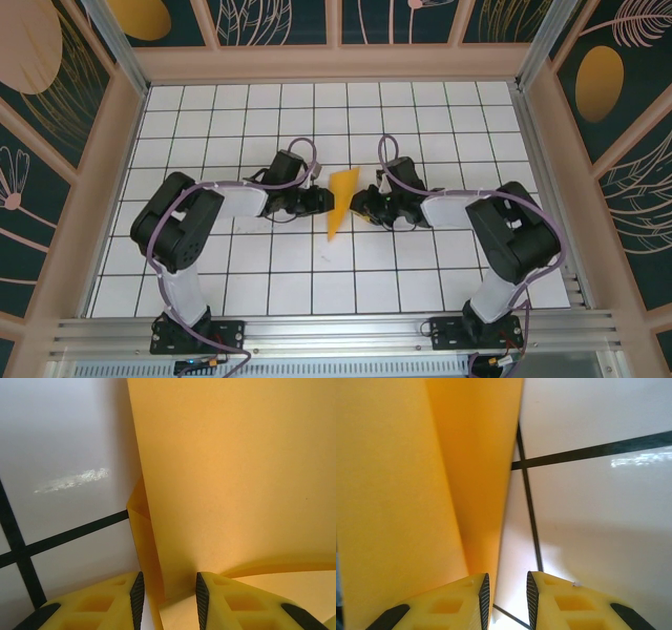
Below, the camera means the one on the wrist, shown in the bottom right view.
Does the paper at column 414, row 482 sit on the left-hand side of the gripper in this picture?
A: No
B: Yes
B
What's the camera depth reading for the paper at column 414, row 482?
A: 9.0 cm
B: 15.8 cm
A
